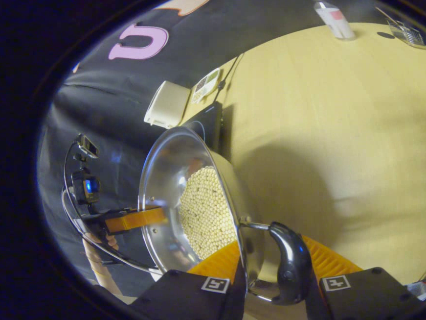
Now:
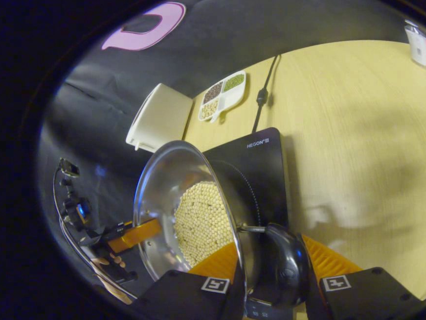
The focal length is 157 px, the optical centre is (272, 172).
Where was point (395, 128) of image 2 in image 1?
[289, 89]
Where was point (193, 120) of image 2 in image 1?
[189, 103]
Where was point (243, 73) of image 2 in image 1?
[220, 68]
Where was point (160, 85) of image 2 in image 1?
[165, 82]
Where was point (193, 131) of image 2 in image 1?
[189, 110]
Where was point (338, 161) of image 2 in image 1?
[250, 115]
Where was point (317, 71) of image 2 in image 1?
[258, 63]
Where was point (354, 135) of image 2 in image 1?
[262, 99]
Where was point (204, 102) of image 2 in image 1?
[196, 90]
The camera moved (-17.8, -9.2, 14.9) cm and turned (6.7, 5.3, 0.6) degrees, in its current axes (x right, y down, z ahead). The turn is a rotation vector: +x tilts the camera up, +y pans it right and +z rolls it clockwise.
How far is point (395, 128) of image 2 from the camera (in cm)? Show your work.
Same point in image 1: (289, 89)
Lens distortion: too large to triangulate
Estimated depth ≈ 17.1 cm
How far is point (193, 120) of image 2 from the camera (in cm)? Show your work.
Same point in image 1: (189, 103)
Lens distortion: too large to triangulate
Estimated depth ≈ 42.1 cm
